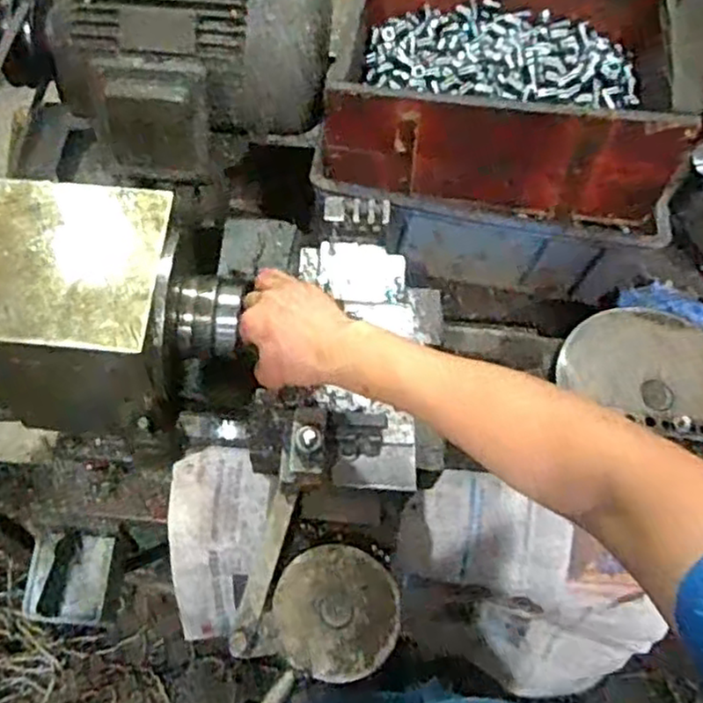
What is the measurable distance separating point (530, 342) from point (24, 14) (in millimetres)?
672

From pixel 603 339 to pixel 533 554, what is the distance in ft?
0.779

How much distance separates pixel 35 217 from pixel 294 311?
238 mm

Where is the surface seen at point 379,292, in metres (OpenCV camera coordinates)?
(0.028, -0.063, 0.748)

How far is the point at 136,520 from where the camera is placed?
78.0 cm

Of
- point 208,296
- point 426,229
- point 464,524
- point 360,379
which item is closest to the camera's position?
point 360,379

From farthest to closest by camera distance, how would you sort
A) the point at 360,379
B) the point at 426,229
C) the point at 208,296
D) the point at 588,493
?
the point at 426,229, the point at 208,296, the point at 360,379, the point at 588,493

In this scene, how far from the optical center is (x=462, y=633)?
97.0cm

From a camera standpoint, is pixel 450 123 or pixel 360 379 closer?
pixel 360 379

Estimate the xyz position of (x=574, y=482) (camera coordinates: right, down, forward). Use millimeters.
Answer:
(119, 70, 405)

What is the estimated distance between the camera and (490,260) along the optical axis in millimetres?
889

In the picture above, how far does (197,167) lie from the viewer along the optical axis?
0.771 metres

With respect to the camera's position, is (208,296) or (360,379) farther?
(208,296)

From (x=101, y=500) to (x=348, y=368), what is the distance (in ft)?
1.348

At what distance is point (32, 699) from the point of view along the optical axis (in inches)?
50.15

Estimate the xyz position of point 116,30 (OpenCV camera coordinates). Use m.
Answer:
(-0.249, -0.341, 0.709)

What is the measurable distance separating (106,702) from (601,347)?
1111mm

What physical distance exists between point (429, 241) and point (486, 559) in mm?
369

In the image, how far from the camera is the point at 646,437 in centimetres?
39.8

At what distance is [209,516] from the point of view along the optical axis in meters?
0.770

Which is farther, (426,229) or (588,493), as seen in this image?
(426,229)

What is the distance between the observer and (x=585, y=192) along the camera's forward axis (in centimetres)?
77.2

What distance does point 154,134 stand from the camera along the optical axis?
73.8cm
